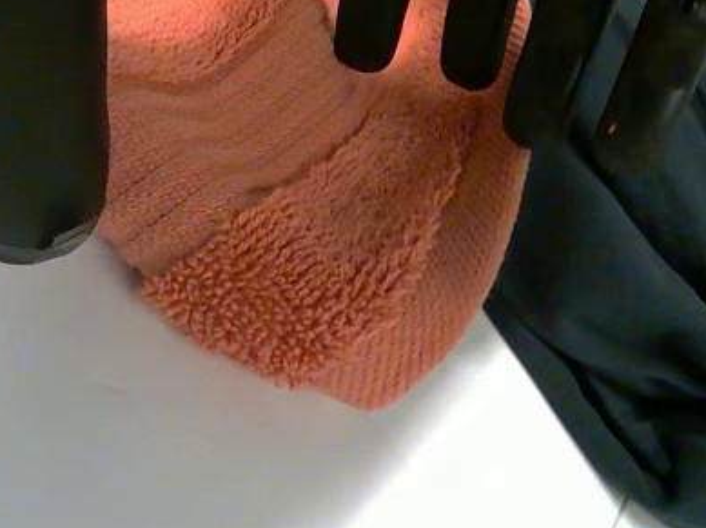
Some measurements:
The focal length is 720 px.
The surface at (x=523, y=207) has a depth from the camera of 186 millimeters.
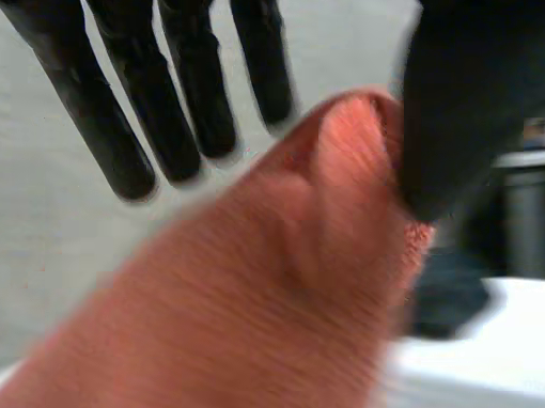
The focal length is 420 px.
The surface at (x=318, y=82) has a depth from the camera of 1127 millimeters.
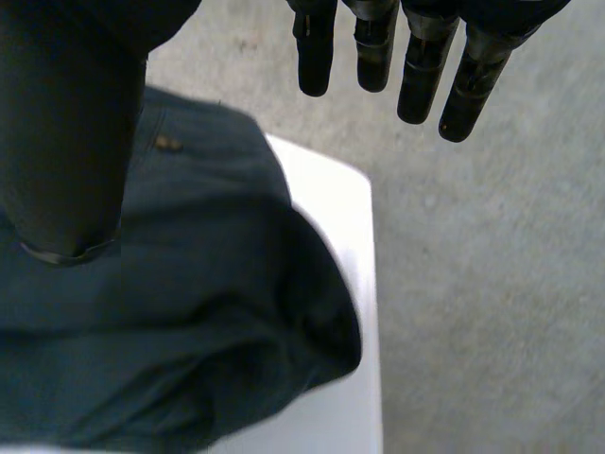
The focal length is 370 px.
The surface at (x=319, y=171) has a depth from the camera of 498 millimeters.
